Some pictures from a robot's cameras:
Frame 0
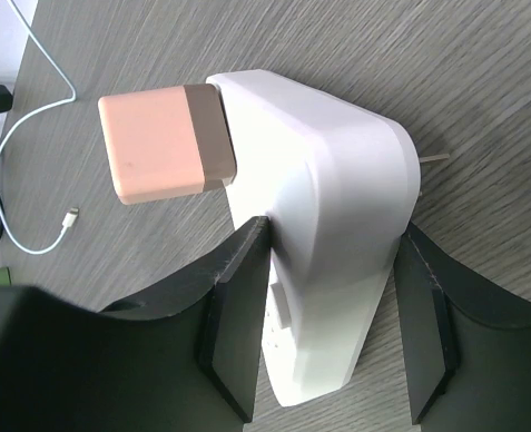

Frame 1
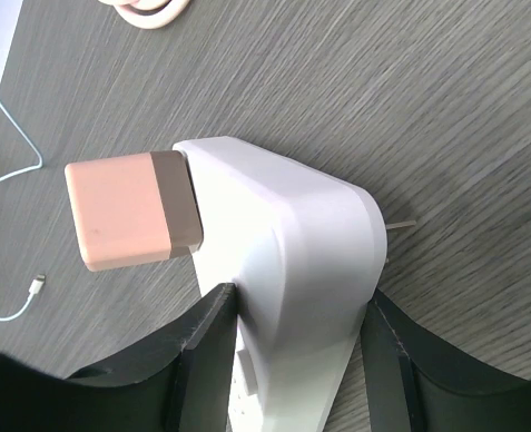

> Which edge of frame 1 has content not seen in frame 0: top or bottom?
top
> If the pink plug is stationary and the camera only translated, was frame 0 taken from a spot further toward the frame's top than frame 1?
no
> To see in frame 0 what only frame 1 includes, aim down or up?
up
